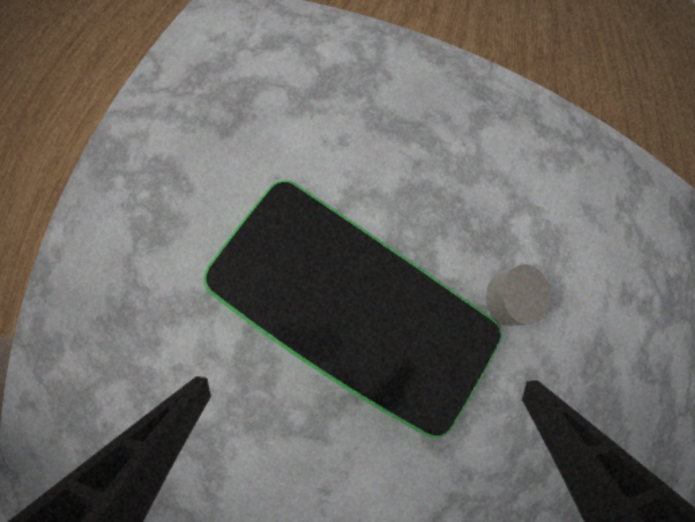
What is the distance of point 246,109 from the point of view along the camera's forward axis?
0.668ft

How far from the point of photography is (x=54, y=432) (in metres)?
0.148

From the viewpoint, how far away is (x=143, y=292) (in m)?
0.174

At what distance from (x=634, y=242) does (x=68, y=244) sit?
40.0cm

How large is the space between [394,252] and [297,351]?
0.232ft

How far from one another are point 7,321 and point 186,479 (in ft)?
3.370

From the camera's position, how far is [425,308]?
181 mm

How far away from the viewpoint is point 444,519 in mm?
163

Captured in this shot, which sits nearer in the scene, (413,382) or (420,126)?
(413,382)

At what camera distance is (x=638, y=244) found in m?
0.218

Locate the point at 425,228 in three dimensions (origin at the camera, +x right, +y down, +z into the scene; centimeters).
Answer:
(4.4, -1.8, 19.9)

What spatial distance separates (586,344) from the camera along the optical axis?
195 millimetres

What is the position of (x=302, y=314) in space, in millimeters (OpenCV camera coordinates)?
(-22, 26, 173)

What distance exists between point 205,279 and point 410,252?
0.110 m

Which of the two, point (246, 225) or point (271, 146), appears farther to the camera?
point (271, 146)

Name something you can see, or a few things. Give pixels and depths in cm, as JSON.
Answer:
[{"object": "cap", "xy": [518, 296], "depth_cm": 17.6}, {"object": "phone", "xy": [354, 309], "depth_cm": 17.7}]

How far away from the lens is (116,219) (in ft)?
0.592
